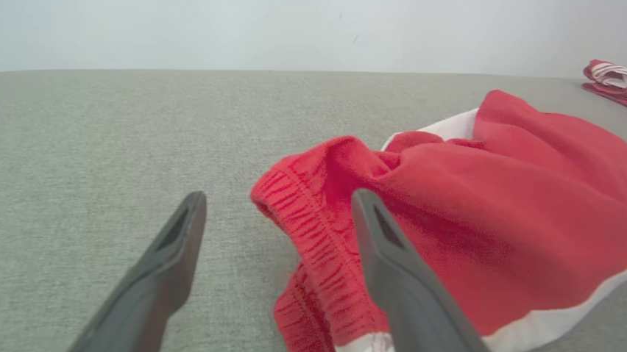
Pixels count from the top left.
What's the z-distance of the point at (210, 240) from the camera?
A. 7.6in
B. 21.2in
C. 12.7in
A. 7.6in
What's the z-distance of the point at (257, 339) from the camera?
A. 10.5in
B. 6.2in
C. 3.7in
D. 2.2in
B. 6.2in
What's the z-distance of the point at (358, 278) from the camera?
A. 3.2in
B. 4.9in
B. 4.9in
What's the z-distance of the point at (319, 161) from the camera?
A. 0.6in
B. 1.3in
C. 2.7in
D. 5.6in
D. 5.6in
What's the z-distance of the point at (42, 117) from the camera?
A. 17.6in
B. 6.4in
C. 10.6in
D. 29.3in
C. 10.6in
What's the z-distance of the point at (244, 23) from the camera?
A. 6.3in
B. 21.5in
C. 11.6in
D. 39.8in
B. 21.5in
